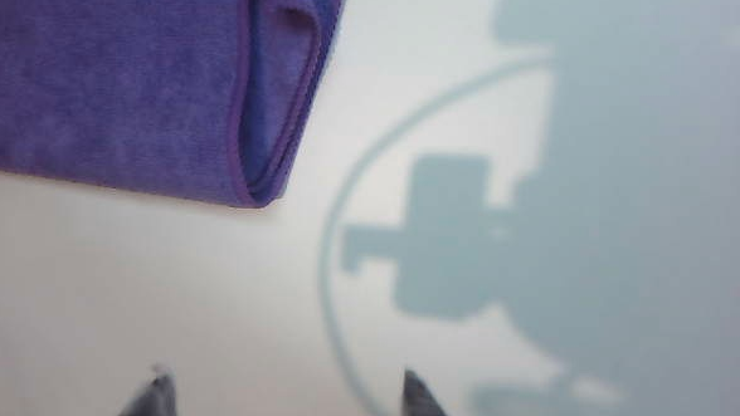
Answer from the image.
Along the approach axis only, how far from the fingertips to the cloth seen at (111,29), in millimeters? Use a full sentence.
Counting only the direction the gripper points, the cloth seen at (111,29) is ahead of the jaw tips by 182mm.
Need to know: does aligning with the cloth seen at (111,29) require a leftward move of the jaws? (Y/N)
Y
